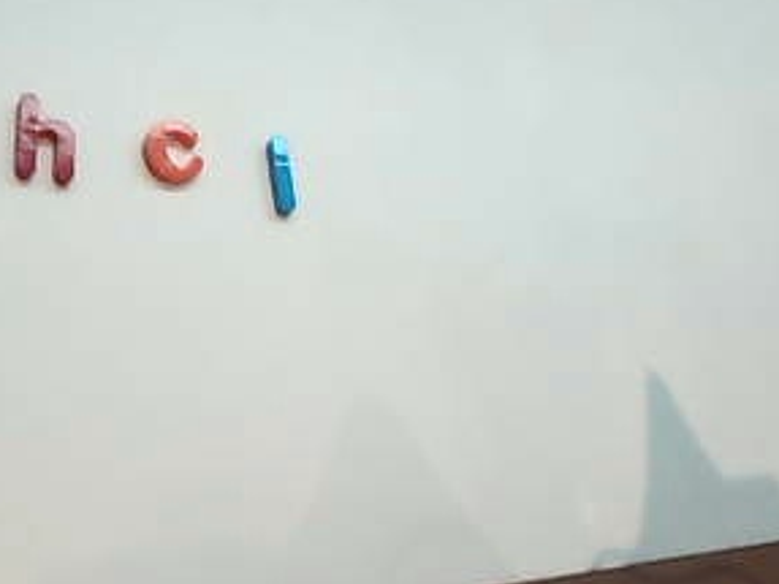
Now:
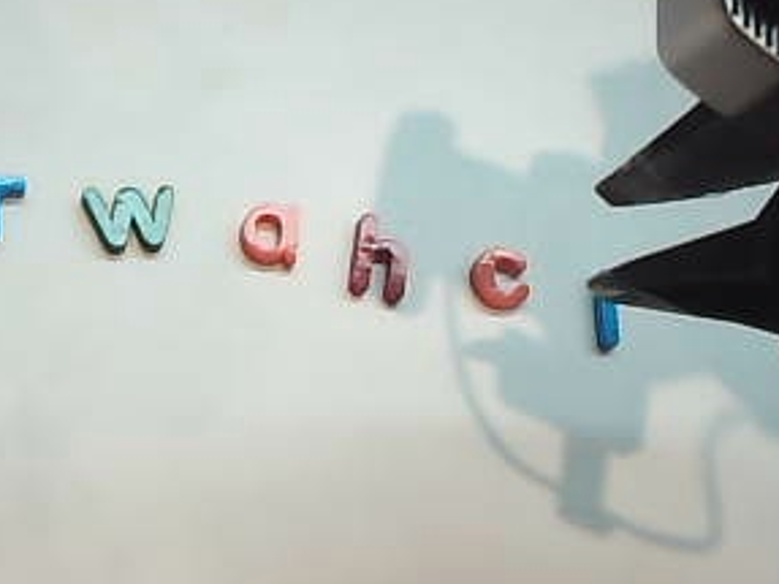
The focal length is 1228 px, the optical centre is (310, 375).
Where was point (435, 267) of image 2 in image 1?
[105, 145]
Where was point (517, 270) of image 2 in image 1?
[189, 142]
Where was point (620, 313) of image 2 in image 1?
[295, 178]
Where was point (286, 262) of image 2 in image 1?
out of view
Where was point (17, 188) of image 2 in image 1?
out of view
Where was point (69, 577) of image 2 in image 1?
out of view
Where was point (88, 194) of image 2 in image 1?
out of view
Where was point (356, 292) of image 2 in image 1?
[23, 175]
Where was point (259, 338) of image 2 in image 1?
out of view
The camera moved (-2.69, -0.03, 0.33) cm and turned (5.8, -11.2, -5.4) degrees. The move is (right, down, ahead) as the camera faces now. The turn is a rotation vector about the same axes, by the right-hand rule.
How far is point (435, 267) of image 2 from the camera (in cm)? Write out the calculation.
In image 1: (105, 145)
Lens distortion: small
Without the rotation = (105, 145) rotated by (-5.8, 11.2, 5.4) degrees = (364, 267)
Disparity in x = 364 - 435 = -71 px
Pixels from centre = 364 - 310 = 54 px
Depth = (focal length * move right - pixels from centre * move ahead) / disparity = (1228 * (-2.69) - 54 * 0.33) / (-71) = (-3303.32 - 17.82) / (-71) = -3321.14 / (-71) = 46.8 cm
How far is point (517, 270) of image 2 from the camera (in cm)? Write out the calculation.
In image 1: (189, 142)
Lens distortion: small
Without the rotation = (189, 142) rotated by (-5.8, 11.2, 5.4) degrees = (446, 270)
Disparity in x = 446 - 517 = -71 px
Pixels from centre = 446 - 310 = 136 px
Depth = (focal length * move right - pixels from centre * move ahead) / disparity = (1228 * (-2.69) - 136 * 0.33) / (-71) = (-3303.32 - 44.88) / (-71) = -3348.2 / (-71) = 47.2 cm
